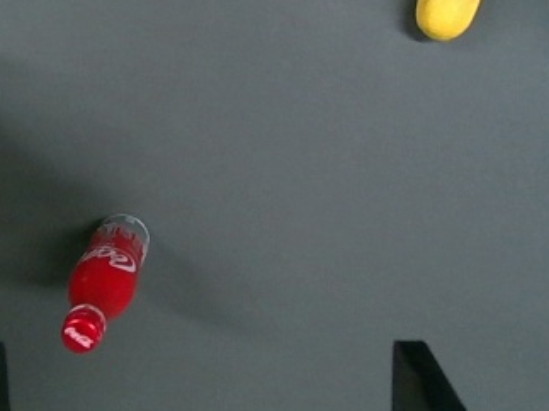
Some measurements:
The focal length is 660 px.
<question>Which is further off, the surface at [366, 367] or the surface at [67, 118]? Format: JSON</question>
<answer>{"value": "surface at [366, 367]"}</answer>
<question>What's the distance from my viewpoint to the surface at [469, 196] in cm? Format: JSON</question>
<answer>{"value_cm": 66.0}</answer>
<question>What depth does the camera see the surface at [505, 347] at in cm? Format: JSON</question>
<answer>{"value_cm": 71.5}</answer>
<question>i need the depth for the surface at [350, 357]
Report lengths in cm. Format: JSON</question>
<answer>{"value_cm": 70.2}</answer>
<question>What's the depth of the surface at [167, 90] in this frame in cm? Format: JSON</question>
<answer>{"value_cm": 59.9}</answer>
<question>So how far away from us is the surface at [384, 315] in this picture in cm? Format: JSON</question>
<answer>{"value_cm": 69.0}</answer>
